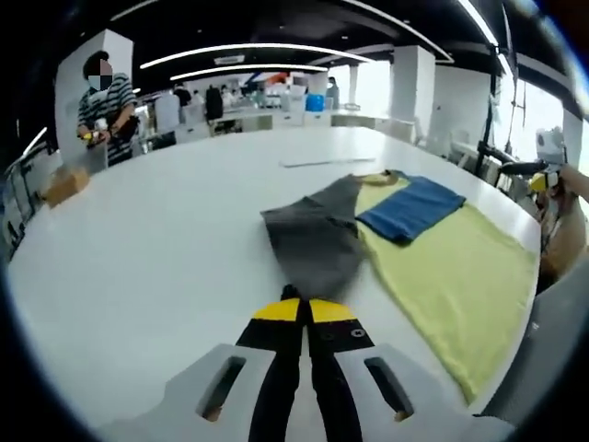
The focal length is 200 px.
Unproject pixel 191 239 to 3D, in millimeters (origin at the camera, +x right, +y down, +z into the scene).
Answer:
(-159, 32, 247)

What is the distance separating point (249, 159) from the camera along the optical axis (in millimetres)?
523

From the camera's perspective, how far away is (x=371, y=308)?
0.172 metres

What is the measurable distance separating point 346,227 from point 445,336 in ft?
0.589

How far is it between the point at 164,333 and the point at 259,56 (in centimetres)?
629.8

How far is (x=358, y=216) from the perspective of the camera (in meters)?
0.278

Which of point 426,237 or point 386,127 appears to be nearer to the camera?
point 426,237

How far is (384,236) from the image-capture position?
0.249 metres

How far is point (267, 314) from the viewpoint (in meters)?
0.094

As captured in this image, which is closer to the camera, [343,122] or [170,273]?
[170,273]

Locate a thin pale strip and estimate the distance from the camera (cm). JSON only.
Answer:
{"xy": [317, 163], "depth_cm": 50.3}

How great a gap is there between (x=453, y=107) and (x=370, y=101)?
2.237m

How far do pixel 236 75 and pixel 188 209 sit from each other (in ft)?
20.120

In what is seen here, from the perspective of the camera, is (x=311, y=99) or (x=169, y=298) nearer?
(x=169, y=298)

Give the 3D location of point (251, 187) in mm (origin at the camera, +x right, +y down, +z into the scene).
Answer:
(-102, -61, 379)

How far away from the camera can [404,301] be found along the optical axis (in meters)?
0.173

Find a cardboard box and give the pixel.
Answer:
(66, 184)

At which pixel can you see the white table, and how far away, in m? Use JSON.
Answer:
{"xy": [156, 249], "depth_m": 0.225}

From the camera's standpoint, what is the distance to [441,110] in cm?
314.2

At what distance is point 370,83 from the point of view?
4122 mm
